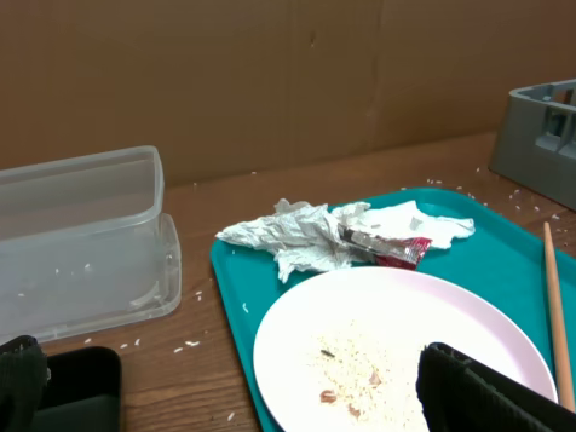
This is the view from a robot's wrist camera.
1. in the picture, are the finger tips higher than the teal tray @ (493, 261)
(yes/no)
no
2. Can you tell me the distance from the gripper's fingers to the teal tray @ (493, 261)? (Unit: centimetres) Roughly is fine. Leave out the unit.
37
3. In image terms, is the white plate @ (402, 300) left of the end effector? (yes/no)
no
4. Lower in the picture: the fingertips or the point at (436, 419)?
the point at (436, 419)
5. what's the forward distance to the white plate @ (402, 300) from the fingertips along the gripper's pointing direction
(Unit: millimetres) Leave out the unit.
188
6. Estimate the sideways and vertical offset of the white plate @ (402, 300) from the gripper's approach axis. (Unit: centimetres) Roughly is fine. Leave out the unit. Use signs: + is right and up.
(14, -13)
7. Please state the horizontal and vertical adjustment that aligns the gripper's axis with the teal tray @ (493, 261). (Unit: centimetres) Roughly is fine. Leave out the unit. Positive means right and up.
(25, -13)
